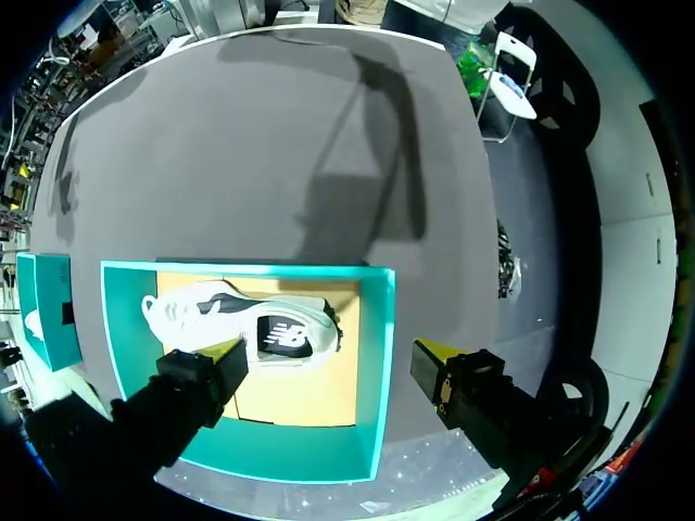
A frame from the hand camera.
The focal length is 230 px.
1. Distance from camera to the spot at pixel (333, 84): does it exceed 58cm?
no
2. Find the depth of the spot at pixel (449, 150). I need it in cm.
roughly 37.5cm
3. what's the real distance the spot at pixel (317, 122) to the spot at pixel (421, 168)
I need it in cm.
roughly 20.2cm
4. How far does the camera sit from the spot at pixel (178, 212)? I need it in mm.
roughly 324mm
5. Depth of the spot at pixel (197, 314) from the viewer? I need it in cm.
roughly 24.9cm
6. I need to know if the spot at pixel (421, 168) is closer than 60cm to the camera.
yes
